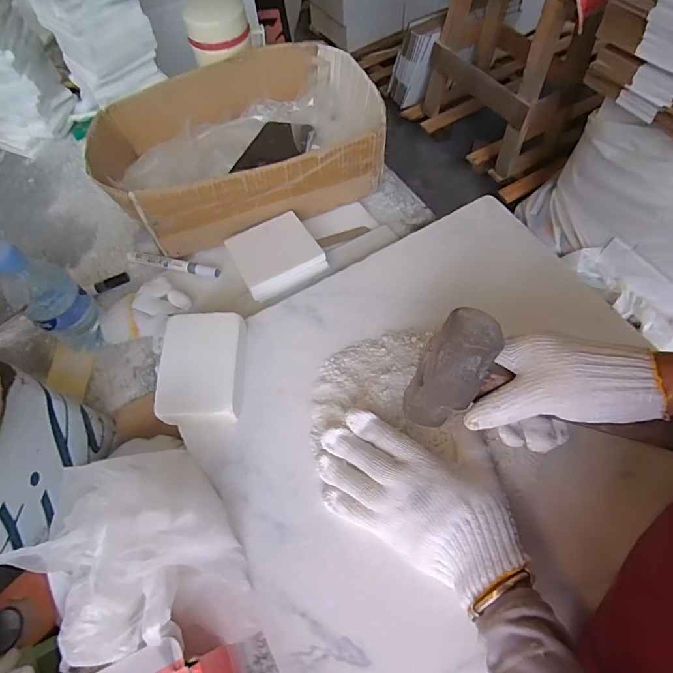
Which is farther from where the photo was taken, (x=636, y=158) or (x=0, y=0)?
(x=636, y=158)

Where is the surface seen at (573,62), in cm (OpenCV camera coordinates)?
(70.4, -81.5, 126.5)

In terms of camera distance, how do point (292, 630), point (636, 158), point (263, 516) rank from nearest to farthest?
point (292, 630) → point (263, 516) → point (636, 158)

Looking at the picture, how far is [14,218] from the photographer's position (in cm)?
64.1

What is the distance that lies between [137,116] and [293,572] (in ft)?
2.034

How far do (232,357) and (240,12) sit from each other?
0.517m

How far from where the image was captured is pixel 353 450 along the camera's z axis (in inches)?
15.09

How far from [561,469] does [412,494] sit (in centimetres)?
15.0

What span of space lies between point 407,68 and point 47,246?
1.488 metres

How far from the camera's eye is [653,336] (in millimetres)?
1191

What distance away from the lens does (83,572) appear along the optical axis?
0.303 metres

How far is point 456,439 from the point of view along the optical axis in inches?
15.37

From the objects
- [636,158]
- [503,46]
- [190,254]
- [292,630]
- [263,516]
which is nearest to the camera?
[292,630]

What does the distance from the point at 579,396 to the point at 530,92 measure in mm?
1356

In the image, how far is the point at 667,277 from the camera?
1172 mm

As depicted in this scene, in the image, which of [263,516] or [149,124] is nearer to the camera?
[263,516]

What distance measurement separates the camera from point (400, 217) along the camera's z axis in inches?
23.72

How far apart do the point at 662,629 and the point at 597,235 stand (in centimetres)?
129.6

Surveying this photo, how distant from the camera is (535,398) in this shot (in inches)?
11.60

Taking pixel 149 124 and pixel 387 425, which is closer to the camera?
pixel 387 425

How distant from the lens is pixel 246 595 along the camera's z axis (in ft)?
1.161

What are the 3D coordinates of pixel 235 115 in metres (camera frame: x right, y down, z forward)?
(-0.156, -0.341, 0.658)

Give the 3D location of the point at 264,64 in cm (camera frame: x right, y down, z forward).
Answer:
(-10.5, -39.5, 62.0)
